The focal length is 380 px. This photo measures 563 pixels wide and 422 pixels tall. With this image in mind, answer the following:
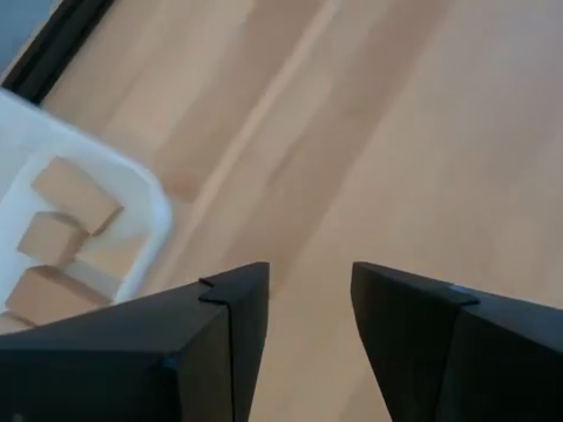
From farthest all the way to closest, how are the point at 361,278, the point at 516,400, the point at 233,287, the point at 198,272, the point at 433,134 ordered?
the point at 433,134 > the point at 198,272 > the point at 361,278 > the point at 233,287 > the point at 516,400

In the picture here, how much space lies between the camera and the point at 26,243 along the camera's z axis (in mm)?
255

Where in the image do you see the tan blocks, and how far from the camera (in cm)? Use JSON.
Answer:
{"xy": [63, 223], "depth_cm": 26.0}

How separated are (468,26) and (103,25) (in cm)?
31.2

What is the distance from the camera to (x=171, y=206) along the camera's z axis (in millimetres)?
297

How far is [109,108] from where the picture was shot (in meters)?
0.301

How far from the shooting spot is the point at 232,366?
0.223ft

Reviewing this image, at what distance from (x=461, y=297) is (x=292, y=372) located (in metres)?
0.252

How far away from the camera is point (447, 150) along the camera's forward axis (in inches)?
12.68

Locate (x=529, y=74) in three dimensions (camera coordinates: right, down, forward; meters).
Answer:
(0.219, -0.121, 0.336)

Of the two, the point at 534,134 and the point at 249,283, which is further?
the point at 534,134

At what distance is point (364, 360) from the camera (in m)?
0.298

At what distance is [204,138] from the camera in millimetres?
305

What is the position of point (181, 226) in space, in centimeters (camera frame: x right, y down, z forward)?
(-7.9, 1.2, 29.7)

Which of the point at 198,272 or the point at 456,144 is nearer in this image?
the point at 198,272

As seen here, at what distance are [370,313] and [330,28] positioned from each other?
0.294m

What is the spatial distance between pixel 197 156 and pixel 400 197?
16.9cm

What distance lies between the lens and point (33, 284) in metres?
0.253
